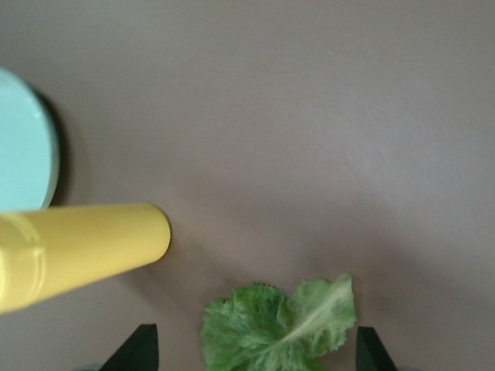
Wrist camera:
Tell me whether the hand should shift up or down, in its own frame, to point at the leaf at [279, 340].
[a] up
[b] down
b
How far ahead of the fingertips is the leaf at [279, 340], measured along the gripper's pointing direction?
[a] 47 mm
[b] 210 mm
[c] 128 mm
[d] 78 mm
c
